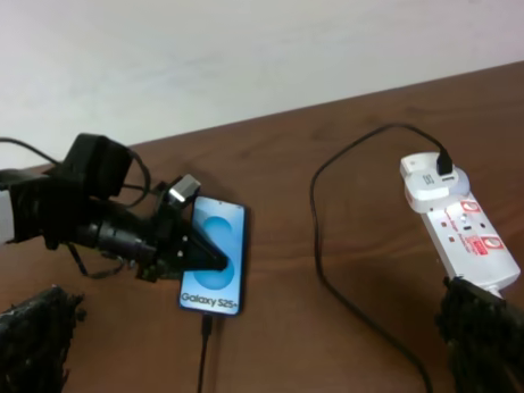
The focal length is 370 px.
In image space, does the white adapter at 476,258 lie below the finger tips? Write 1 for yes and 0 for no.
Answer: 0
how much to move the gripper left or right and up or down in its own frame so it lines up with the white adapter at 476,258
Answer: Right: 0.244 meters and down: 0.161 meters
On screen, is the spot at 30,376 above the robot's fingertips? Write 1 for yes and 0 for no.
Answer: 0
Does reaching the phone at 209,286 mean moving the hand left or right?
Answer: Left
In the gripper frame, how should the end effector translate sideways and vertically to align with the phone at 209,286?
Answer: Left: 0.048 meters and down: 0.222 meters
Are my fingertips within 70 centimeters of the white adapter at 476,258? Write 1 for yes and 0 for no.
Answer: 1
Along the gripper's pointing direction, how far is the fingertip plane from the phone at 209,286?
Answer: ~0.282 meters
